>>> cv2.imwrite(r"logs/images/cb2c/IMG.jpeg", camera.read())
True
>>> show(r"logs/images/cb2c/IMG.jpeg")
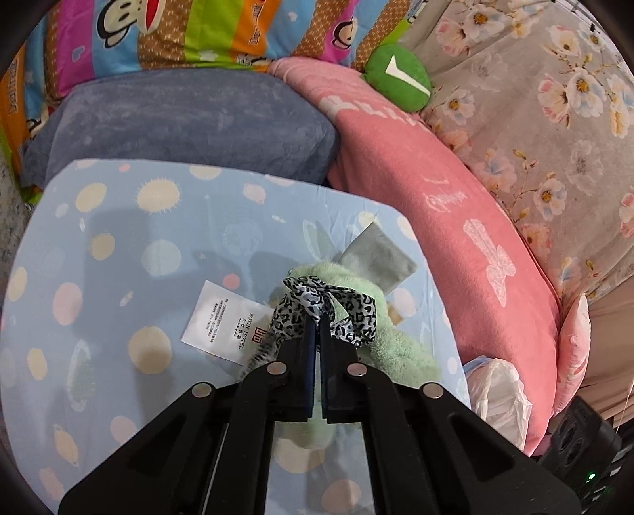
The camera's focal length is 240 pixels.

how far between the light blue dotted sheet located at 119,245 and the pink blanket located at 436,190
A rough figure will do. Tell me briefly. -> It comes to 63 cm.
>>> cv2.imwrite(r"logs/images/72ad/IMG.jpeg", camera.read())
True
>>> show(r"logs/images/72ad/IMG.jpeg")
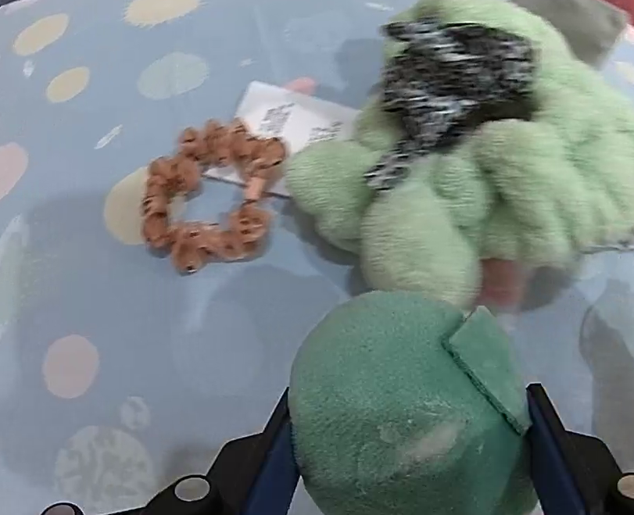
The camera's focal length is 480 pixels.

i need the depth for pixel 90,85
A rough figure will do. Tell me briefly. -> About 29 cm from the camera.
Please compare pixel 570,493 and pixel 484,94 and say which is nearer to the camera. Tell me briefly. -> That would be pixel 570,493.
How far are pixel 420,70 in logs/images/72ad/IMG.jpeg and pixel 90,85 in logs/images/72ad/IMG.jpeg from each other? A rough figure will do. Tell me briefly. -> The distance is about 23 cm.
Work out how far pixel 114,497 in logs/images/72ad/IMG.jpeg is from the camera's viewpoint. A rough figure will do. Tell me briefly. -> Around 17 cm.
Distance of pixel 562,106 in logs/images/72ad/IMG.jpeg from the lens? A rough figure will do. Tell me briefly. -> 16 cm, roughly.
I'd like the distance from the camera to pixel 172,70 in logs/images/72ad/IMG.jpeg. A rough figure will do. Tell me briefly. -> The camera is 30 cm from pixel 172,70 in logs/images/72ad/IMG.jpeg.
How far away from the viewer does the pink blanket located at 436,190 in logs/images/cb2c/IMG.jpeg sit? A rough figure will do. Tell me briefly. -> It's roughly 54 cm from the lens.
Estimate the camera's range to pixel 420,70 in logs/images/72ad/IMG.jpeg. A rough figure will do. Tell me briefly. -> Looks like 19 cm.
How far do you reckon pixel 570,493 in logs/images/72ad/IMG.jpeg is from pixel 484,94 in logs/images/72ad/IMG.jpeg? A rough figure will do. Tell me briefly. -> Best guess: 15 cm.
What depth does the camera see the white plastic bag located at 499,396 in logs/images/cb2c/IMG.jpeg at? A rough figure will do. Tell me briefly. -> It's about 40 cm away.
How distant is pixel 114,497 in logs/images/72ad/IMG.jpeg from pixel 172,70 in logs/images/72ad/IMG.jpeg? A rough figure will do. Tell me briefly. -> About 25 cm, straight-line.
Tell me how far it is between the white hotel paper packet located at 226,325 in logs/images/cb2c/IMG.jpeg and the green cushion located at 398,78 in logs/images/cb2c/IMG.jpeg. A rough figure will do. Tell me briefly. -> My estimate is 117 cm.
